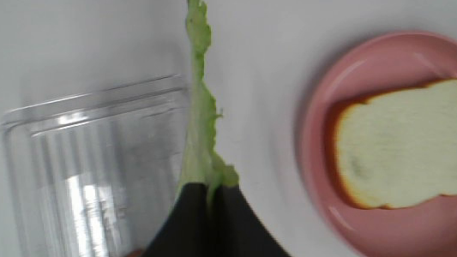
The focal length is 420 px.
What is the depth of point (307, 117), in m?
0.362
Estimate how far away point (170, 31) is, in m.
0.367
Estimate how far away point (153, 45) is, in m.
0.364
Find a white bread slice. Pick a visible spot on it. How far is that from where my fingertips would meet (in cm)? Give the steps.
Where the fingertips would meet: at (207, 213), depth ≈ 12.1 cm
White bread slice: at (402, 154), depth ≈ 36.6 cm
Forward = object depth - fingertip depth = 36.6 - 12.1 = 24.5 cm
Right of the fingertips ≈ 16.8 cm
Down from the fingertips ≈ 1.3 cm
Total distance = √(forward² + right² + down²) = √(24.5² + 16.8² + 1.3²) = 29.7 cm
